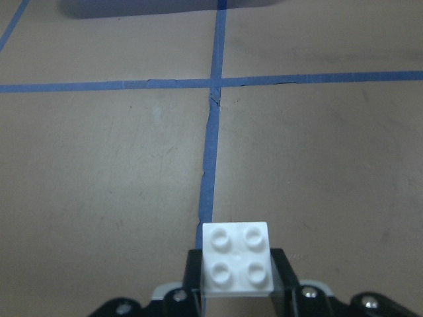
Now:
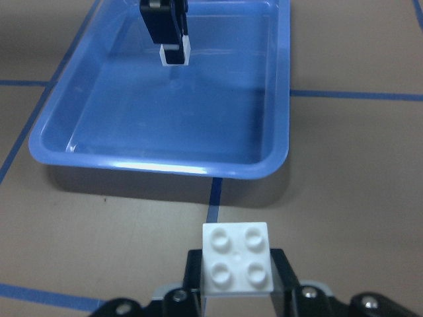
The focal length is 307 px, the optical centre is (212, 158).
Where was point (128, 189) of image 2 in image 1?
[140, 10]
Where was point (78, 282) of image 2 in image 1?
[103, 75]
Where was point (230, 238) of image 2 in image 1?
moved
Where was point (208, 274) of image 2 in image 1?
moved
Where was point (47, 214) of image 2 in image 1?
[66, 36]
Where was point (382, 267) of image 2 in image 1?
[377, 30]
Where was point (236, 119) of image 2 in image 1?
out of view
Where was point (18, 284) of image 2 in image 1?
[47, 84]
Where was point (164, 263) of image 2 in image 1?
[181, 52]
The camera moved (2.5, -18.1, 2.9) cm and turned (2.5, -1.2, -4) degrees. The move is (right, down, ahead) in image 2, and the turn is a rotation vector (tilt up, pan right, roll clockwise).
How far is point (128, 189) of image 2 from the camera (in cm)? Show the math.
Match in image 1: (140, 10)
Lens distortion: small
With the camera's turn undone = (140, 10) rotated by (-2.5, 1.2, 4) degrees = (158, 22)
Parallax in y = 22 - 189 = -167 px
Pixels from centre = 22 - 158 = -136 px
Depth = (focal length * move down - pixels from centre * move ahead) / parallax = (307 * (-18.1) - (-136) * 2.9) / (-167) = (-5556.7 - (-394.4)) / (-167) = -5162.3 / (-167) = 30.9 cm
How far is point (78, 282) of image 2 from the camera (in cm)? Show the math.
Match in image 1: (103, 75)
Lens distortion: small
With the camera's turn undone = (103, 75) rotated by (-2.5, 1.2, 4) degrees = (117, 83)
Parallax in y = 83 - 282 = -199 px
Pixels from centre = 83 - 158 = -75 px
Depth = (focal length * move down - pixels from centre * move ahead) / parallax = (307 * (-18.1) - (-75) * 2.9) / (-199) = (-5556.7 - (-217.5)) / (-199) = -5339.2 / (-199) = 26.8 cm
